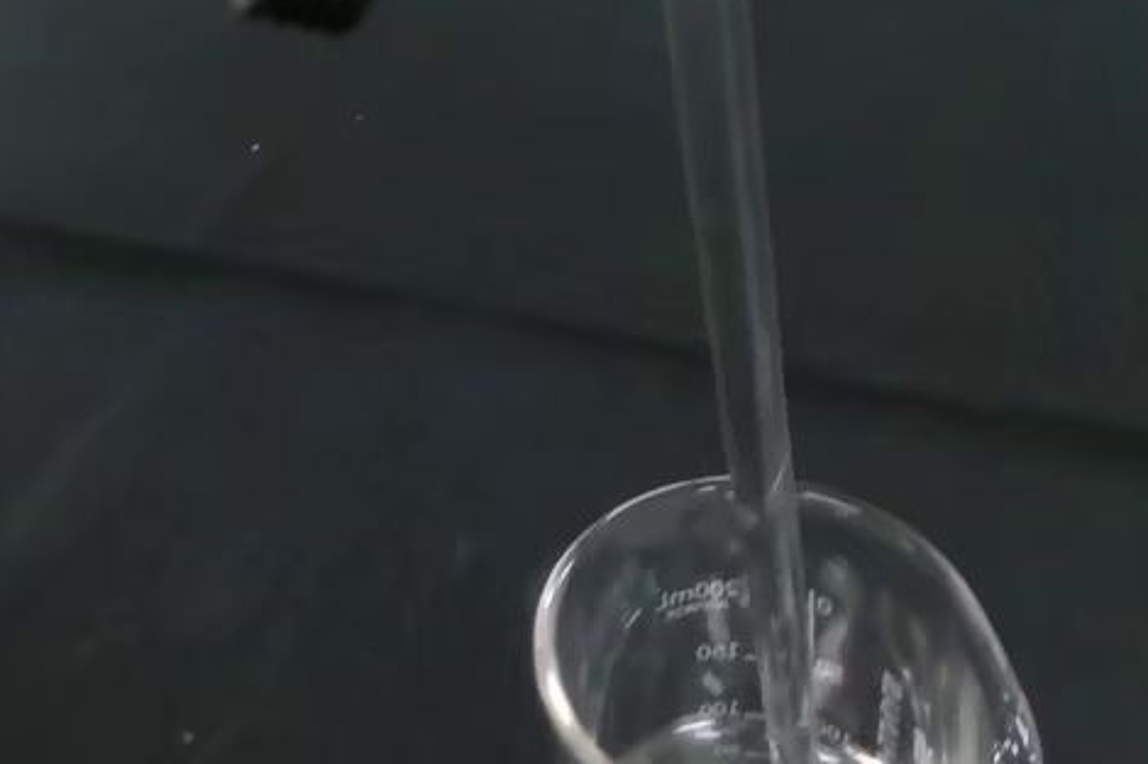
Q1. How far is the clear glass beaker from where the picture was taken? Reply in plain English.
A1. Approximately 0.262 m.

